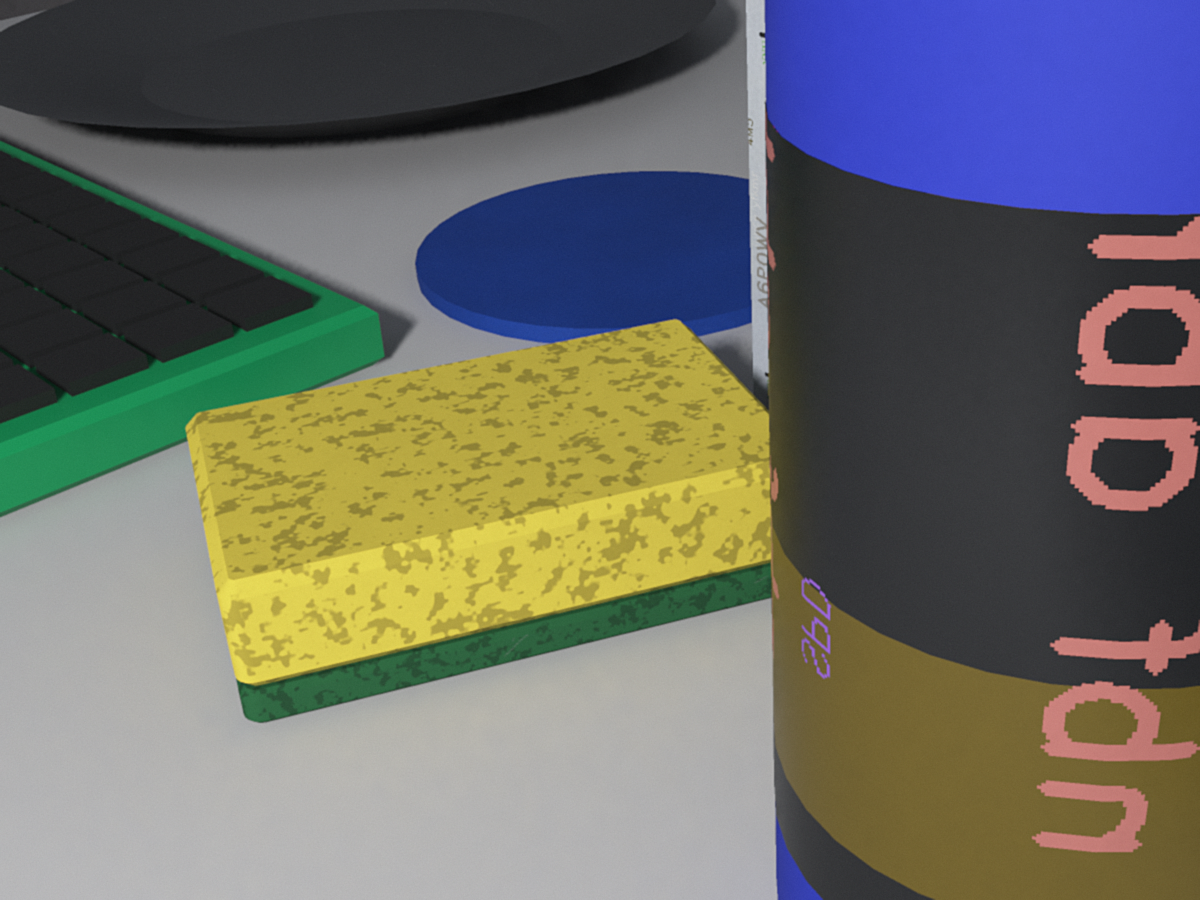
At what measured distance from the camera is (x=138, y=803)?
0.208 m

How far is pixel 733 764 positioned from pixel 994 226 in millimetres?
110

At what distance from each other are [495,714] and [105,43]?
1.376 feet

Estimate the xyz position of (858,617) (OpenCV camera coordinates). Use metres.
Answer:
(0.024, 0.016, 0.142)

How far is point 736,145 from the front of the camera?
17.34 inches

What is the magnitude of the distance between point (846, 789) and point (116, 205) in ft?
0.926

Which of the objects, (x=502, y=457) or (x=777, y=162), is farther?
(x=502, y=457)

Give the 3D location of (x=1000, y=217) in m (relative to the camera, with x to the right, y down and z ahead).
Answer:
(0.030, -0.017, 0.115)

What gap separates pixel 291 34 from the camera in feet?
1.902

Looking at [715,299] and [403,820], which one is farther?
[715,299]

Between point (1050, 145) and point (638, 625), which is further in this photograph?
point (638, 625)

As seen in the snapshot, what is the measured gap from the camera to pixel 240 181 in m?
0.441

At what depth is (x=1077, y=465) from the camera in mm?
122

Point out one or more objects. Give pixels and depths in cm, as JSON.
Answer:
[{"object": "coaster", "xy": [596, 256], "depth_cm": 36.1}]

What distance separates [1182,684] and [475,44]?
0.459 metres

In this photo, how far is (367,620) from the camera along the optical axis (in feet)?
0.716

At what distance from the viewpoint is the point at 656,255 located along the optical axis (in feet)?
1.180

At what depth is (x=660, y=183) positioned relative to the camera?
0.404 meters
